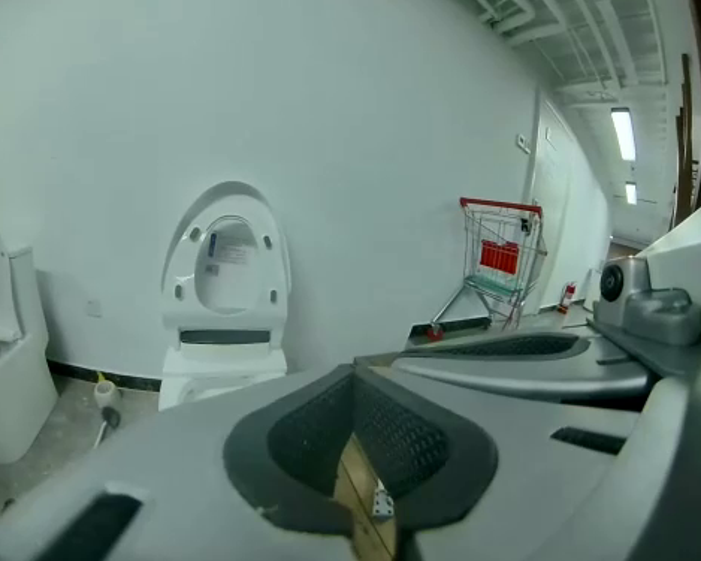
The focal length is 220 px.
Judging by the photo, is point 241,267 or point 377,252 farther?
point 377,252

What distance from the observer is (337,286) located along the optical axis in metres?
1.05

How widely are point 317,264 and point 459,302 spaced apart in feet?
3.39

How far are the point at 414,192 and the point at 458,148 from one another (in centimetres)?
41.5

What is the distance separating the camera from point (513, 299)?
3.705 ft

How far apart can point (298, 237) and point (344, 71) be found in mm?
759

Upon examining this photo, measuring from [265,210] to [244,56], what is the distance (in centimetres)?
63.6

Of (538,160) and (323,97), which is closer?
(323,97)

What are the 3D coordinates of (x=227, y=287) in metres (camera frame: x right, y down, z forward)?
(-0.434, 0.033, 0.750)

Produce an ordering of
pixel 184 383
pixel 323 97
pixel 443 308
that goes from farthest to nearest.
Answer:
pixel 443 308, pixel 323 97, pixel 184 383

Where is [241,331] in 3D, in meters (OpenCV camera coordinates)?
(-0.379, 0.183, 0.746)

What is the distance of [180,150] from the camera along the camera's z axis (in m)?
0.62

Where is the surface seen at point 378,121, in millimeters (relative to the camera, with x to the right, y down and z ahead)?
(129, -711, 870)

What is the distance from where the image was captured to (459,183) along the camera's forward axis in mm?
1153

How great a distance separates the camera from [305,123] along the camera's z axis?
2.504 feet

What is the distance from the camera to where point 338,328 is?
1.13 meters

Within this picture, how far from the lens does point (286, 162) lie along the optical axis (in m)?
0.79

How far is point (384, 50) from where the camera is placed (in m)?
0.75

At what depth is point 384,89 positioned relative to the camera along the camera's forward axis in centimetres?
82.4

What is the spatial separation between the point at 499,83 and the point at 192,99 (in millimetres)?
1851

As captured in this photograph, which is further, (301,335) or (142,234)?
(301,335)

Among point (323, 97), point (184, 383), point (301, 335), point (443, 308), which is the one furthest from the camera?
point (443, 308)

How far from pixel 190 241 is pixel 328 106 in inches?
29.24
